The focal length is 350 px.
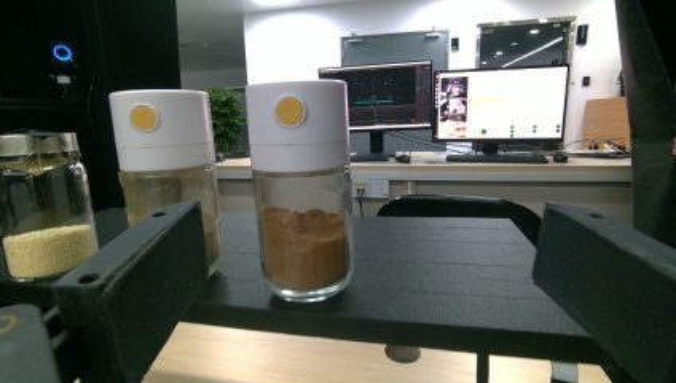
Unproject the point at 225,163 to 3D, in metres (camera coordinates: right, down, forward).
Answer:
(-0.574, -0.136, 1.790)

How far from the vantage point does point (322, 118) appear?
0.181 metres

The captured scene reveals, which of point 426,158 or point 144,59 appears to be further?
point 426,158

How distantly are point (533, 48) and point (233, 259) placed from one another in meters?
4.822

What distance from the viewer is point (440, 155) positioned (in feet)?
5.959

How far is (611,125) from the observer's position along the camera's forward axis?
3.511m

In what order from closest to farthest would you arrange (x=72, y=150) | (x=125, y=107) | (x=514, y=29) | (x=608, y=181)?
1. (x=125, y=107)
2. (x=72, y=150)
3. (x=608, y=181)
4. (x=514, y=29)

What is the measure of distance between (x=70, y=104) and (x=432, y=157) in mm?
1597

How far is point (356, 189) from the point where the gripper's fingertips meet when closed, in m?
1.482

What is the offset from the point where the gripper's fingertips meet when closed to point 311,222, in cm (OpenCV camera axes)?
(-2.3, 1.2, 8.0)

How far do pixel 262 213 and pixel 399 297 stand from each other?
0.318ft

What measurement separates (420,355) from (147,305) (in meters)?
0.484

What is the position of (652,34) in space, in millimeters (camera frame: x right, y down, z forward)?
(911, -448, 993)

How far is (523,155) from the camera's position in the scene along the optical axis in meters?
1.642

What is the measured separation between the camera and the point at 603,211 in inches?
54.65

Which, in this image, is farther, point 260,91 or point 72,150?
point 72,150

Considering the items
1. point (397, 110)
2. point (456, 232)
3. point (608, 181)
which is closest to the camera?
point (456, 232)

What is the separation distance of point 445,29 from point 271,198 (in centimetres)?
464.5

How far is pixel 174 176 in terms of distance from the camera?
21.2cm

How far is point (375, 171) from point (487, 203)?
76.7 cm

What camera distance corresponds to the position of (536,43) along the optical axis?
405.9 centimetres

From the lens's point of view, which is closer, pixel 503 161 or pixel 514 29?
pixel 503 161

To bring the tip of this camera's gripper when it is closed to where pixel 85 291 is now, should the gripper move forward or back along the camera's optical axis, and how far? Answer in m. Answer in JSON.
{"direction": "back", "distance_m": 0.056}

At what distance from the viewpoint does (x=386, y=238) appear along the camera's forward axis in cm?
31.2

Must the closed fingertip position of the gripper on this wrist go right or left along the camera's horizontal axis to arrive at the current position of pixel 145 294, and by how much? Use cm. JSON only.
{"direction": "left", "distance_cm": 4.7}

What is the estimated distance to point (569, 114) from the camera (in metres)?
4.107

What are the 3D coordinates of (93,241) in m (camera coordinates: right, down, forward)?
(-0.200, 0.043, 0.282)
